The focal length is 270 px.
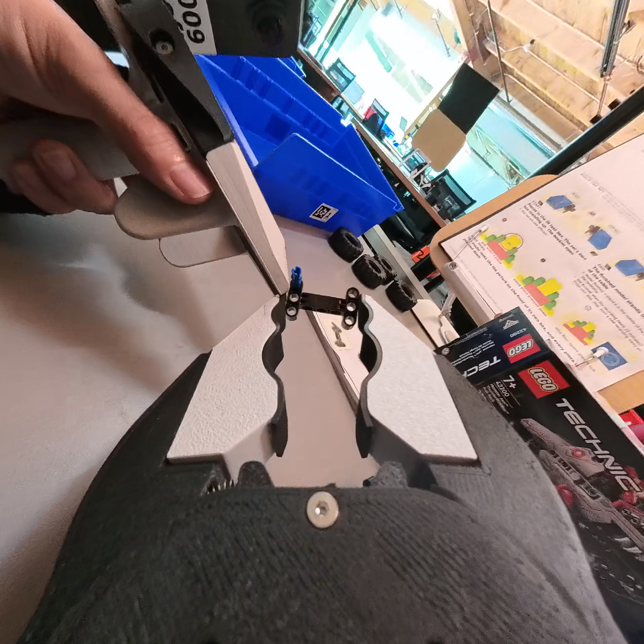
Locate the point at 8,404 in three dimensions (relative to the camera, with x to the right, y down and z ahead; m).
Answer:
(-0.127, 0.033, 0.109)

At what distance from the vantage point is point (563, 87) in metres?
4.379

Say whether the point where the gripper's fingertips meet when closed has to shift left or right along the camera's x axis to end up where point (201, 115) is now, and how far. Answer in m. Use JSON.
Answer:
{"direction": "left", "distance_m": 0.047}

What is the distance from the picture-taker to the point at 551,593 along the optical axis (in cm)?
4.1

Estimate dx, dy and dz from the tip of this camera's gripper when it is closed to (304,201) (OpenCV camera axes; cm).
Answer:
(-2.4, -14.7, 20.9)

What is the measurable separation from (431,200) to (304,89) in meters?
1.548

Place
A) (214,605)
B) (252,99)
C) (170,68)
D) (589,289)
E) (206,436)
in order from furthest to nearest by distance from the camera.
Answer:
1. (252,99)
2. (589,289)
3. (170,68)
4. (206,436)
5. (214,605)

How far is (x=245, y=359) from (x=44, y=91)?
0.423 ft

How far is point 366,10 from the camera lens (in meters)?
4.420

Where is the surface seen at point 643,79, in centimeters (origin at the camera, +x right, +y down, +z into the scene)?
(413.8, -311.1, 347.4)

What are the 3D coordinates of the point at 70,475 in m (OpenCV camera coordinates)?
(-0.102, 0.062, 0.109)

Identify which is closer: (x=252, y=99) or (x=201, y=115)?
(x=201, y=115)

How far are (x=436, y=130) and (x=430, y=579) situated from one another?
2.214m

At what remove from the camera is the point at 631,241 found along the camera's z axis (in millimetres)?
374

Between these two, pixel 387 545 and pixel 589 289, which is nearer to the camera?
pixel 387 545

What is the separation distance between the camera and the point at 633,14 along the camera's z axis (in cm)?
295.7

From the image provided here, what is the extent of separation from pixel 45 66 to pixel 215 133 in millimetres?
60

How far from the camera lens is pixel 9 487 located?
0.098 m

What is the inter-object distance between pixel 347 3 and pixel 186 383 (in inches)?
231.85

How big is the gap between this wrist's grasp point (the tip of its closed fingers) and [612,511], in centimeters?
33.8

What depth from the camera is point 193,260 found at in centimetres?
16.0

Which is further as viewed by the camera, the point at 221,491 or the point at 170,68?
the point at 170,68

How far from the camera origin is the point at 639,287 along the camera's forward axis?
358 mm

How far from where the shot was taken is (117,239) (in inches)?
7.27

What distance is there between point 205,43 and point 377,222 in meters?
0.374

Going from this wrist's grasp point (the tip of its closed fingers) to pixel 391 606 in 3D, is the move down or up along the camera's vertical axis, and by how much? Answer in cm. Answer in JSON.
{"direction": "down", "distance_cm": 5.6}

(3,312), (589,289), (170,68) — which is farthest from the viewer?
(589,289)
